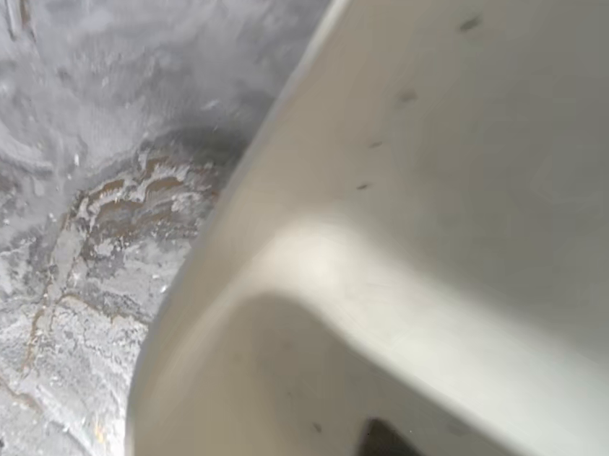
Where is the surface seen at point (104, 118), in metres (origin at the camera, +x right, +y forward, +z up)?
(-0.081, 0.185, 0.042)

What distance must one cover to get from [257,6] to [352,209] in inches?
3.04

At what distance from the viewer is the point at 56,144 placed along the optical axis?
0.614ft

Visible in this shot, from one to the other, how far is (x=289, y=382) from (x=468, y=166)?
0.284 feet

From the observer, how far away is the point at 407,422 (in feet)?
0.574

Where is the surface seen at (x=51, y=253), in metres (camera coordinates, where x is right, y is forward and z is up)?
(-0.106, 0.189, -0.012)

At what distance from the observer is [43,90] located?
0.187 m

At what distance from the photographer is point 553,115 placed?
0.559 ft

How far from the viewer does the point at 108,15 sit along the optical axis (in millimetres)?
184

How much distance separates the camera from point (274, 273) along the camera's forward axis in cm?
17.8

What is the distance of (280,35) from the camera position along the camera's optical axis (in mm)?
178

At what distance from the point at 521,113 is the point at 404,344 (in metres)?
0.074

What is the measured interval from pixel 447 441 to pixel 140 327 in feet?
0.343

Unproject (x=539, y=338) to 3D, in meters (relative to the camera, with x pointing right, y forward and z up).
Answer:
(0.061, 0.172, -0.028)

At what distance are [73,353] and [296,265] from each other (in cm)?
9.9

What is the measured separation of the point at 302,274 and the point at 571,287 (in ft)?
0.237

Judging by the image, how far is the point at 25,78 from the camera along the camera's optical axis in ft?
0.616

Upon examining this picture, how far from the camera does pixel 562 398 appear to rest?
0.171 metres
